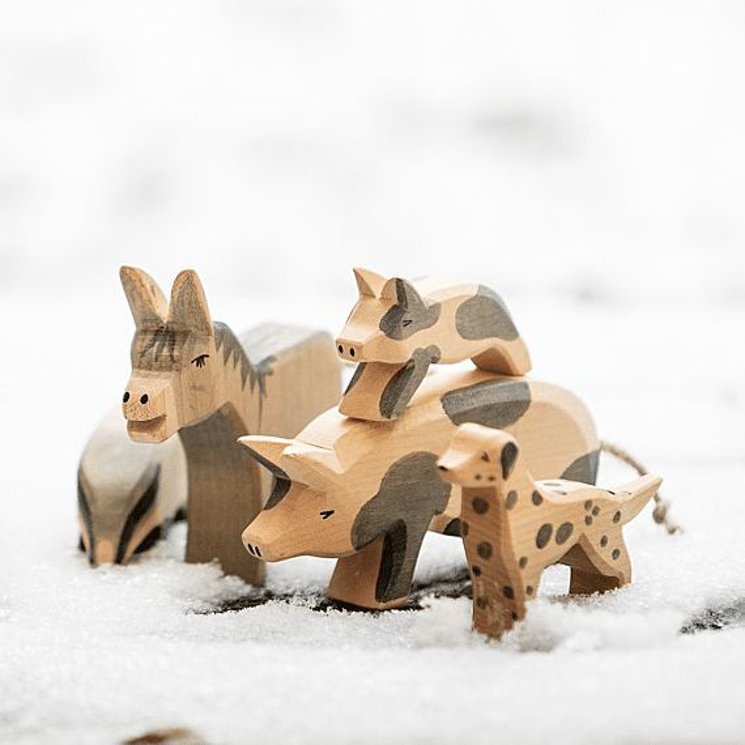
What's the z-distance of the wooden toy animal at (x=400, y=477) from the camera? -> 0.515 meters
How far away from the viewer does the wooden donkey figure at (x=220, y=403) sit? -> 0.538 meters
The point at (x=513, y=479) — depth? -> 0.453 meters
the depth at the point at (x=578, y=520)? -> 0.479 meters
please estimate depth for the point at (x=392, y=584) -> 0.524 meters
